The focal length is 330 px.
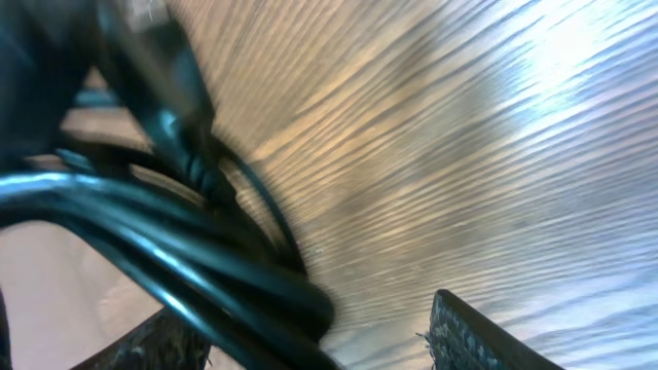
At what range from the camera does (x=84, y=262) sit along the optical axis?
69.4 centimetres

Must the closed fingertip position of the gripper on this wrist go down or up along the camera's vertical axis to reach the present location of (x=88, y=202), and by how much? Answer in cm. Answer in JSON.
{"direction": "up", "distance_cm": 3.0}

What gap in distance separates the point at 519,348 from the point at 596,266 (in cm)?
12.6

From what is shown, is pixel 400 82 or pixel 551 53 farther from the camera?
pixel 400 82

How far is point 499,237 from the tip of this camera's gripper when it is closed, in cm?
12.2

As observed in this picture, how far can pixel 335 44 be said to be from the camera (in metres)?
0.209

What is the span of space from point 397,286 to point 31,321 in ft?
2.637

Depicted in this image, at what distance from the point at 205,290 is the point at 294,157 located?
7.18 inches

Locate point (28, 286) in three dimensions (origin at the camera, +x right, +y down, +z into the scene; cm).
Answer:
(-61.4, 21.2, 68.2)

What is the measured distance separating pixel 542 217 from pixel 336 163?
4.86 inches

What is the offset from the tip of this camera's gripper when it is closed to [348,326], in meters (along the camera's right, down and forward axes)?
(0.017, 0.076, 0.163)

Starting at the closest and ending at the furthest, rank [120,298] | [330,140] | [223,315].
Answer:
1. [223,315]
2. [330,140]
3. [120,298]

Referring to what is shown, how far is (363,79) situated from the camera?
203mm

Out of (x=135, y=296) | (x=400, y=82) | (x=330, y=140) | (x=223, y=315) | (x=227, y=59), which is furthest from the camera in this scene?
(x=135, y=296)

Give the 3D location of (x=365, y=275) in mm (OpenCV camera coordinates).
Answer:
(28, 66, 237)

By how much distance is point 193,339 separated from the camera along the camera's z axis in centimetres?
8.2

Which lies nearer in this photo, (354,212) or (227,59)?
(354,212)

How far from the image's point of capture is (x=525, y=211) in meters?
0.165

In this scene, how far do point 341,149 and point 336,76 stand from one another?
47 mm

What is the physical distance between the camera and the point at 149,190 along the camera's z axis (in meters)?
0.081

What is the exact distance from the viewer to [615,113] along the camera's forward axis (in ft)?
0.448

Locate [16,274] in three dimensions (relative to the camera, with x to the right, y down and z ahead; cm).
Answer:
(-63.2, 18.8, 67.7)

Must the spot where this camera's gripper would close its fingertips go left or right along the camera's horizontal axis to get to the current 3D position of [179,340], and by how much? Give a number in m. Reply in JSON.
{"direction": "left", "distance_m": 0.033}

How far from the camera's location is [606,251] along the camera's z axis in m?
0.149

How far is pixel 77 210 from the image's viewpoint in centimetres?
7.7

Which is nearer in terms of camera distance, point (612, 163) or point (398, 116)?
point (612, 163)

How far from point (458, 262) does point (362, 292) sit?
7.7 centimetres
